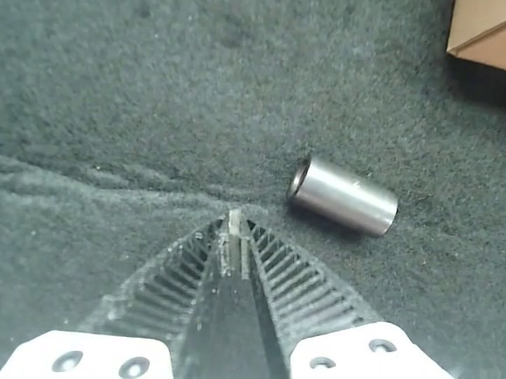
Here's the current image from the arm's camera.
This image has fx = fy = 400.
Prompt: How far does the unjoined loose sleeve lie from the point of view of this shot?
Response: 127mm

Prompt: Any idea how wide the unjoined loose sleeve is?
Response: 17mm

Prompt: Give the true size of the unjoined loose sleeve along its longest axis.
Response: 35mm

